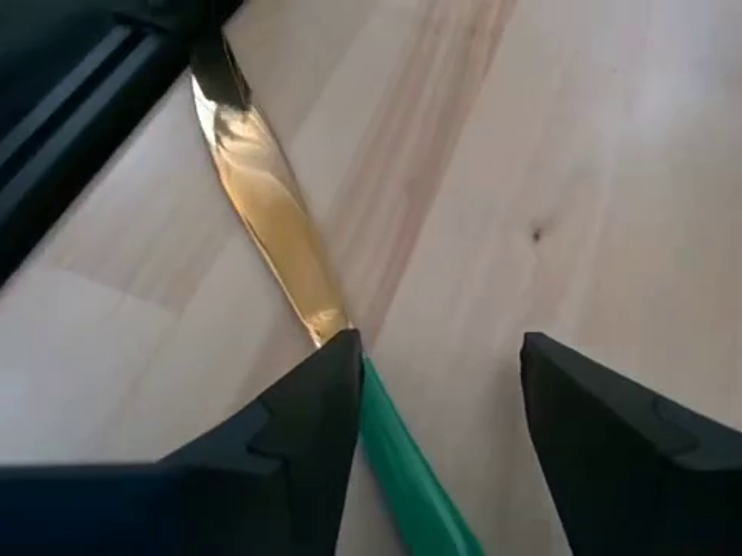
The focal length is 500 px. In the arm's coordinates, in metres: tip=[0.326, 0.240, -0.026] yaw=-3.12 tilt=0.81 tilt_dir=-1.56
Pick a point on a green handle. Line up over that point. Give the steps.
Green handle: pixel (402, 465)
Spot straight below the gripper: (440, 361)
Gap right in the image ≈ -0.008 m
Gap up in the image ≈ -0.022 m
Image right, in the arm's axes = (cos(yaw), sin(yaw)) = (cos(-3.12), sin(-3.12)) = (-1.000, -0.022)
Image up, in the arm's axes = (-sin(yaw), cos(yaw)) = (0.022, -1.000)
Move = gap right · image right + gap up · image up = -0.008 · (-1.000, -0.022) + (-0.022) · (0.022, -1.000) = (0.008, 0.022) m
Goal = tip + move = (0.326, 0.240) + (0.008, 0.022) = (0.334, 0.262) m
Distance to move = √(0.008² + 0.022²) = 0.023 m
Lined up already (within 0.02 m)? 0.023 ≥ 0.02, so no
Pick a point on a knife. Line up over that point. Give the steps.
Knife: pixel (263, 203)
Spot straight below the gripper: (440, 361)
Gap right in the image ≈ -0.038 m
Gap up in the image ≈ 0.031 m
Image right, in the arm's axes = (cos(yaw), sin(yaw)) = (cos(-3.12), sin(-3.12)) = (-1.000, -0.022)
Image up, in the arm's axes = (-sin(yaw), cos(yaw)) = (0.022, -1.000)
Move = gap right · image right + gap up · image up = -0.038 · (-1.000, -0.022) + 0.031 · (0.022, -1.000) = (0.039, -0.030) m
Goal = tip + move = (0.326, 0.240) + (0.039, -0.030) = (0.365, 0.210) m
Distance to move = √(0.039² + (-0.030)²) = 0.049 m
Lined up already (within 0.02 m)? 0.049 ≥ 0.02, so no
